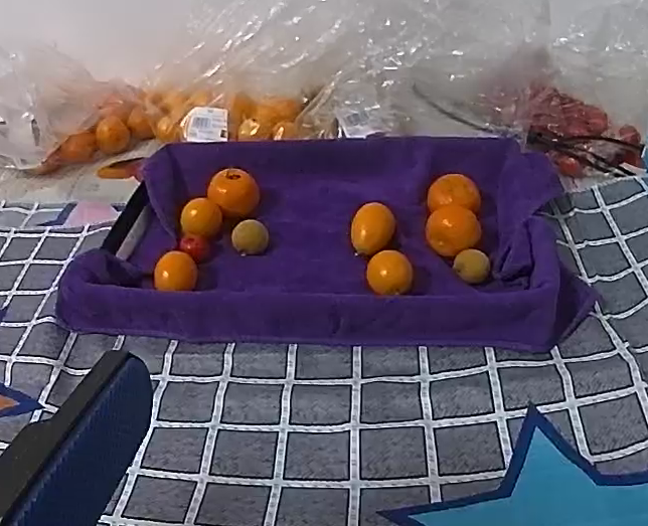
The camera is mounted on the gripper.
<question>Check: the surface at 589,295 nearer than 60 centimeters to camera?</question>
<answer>yes</answer>
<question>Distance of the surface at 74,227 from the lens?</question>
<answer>54.3 centimeters</answer>
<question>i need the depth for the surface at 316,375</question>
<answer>39.3 centimeters</answer>
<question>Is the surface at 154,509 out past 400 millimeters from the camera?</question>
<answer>no</answer>
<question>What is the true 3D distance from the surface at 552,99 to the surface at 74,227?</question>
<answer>46.9 centimeters</answer>
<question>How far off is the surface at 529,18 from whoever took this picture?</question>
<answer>45.3 centimeters</answer>
